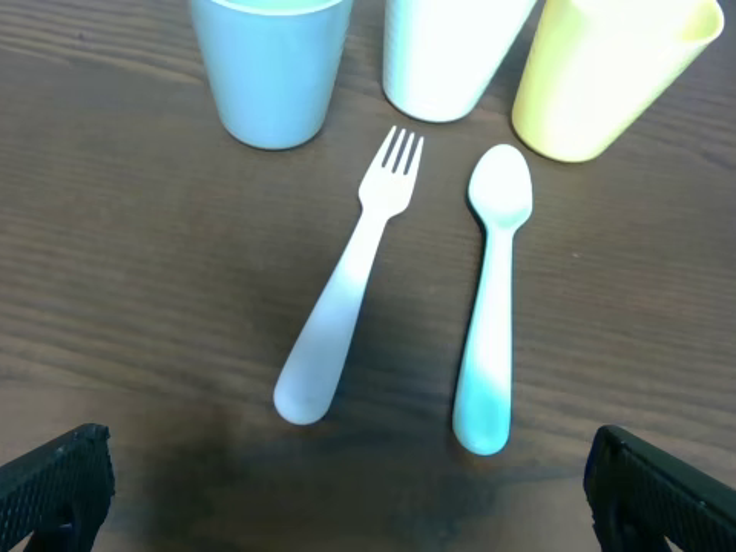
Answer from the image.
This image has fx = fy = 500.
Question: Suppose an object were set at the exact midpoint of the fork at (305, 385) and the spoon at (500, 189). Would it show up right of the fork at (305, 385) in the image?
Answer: Yes

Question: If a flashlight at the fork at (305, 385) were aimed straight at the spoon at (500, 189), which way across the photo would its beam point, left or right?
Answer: Right

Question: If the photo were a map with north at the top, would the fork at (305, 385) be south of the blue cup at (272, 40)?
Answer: Yes

